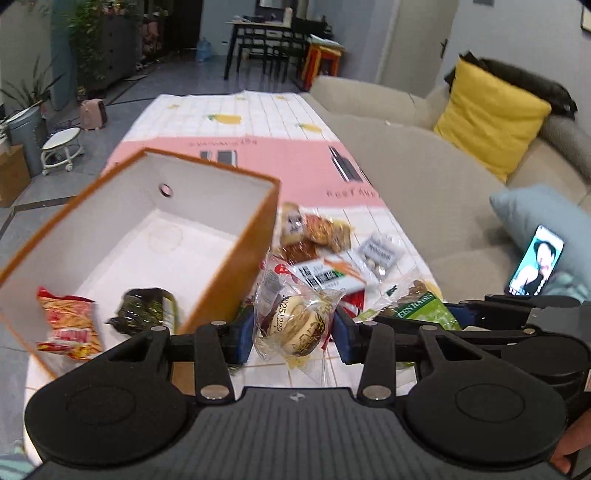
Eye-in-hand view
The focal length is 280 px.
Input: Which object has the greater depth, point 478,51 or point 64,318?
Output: Point 478,51
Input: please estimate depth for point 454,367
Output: ~63 mm
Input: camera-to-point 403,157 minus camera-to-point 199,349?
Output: ~649 mm
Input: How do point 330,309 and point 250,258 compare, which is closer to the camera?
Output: Point 330,309
